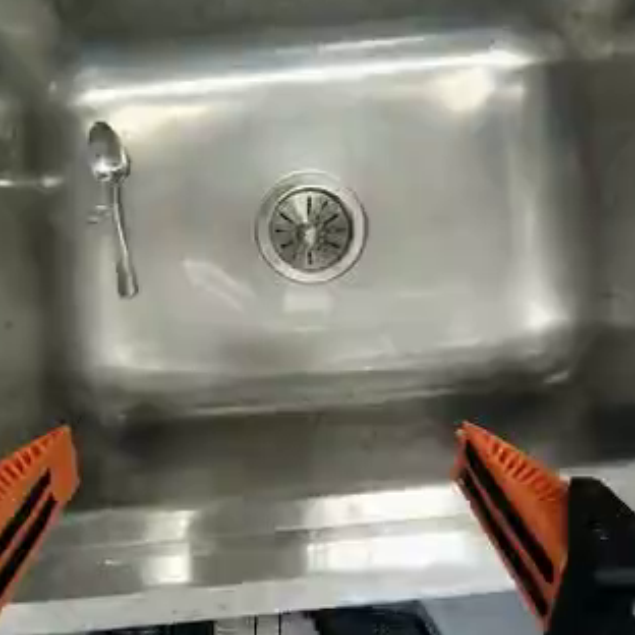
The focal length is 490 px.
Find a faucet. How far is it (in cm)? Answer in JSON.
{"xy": [108, 157], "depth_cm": 47.9}
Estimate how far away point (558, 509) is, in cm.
12.7
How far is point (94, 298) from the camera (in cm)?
46.9
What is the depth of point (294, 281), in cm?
46.9
